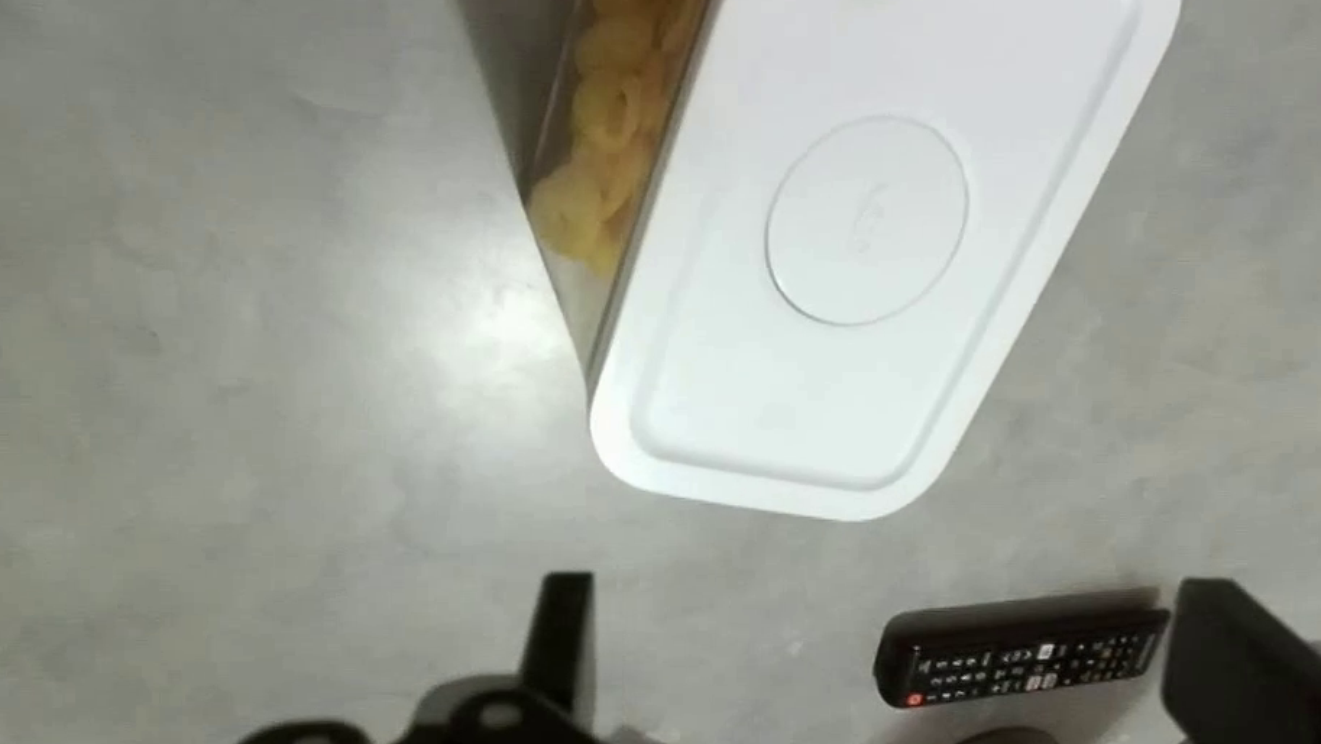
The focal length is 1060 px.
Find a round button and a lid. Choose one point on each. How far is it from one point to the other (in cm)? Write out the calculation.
Round button: pixel (868, 214), depth ≈ 24.5 cm
Lid: pixel (906, 106), depth ≈ 23.2 cm
Gap across the image ≈ 2.1 cm
Depth gap = 24.5 − 23.2 = 1.3 cm
Distance = √(gap across the image² + depth gap²) = √(2.1² + 1.3²) = 2.5 cm
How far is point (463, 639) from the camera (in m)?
0.50
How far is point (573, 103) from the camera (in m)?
0.35
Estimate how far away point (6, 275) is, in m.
0.36
